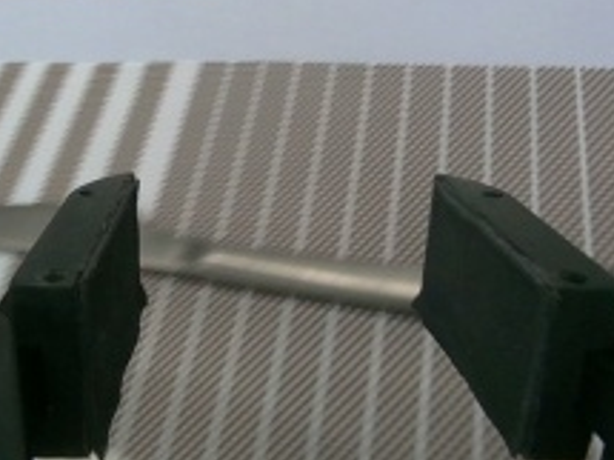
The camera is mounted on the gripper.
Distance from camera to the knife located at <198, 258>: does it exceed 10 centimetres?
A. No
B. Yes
B

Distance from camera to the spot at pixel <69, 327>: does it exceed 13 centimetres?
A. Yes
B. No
B

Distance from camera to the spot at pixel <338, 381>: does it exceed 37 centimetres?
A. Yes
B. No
B

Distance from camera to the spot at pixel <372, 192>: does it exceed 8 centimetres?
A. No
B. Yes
B

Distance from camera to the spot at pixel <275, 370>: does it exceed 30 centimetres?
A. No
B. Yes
A

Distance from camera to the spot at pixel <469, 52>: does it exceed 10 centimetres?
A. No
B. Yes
B

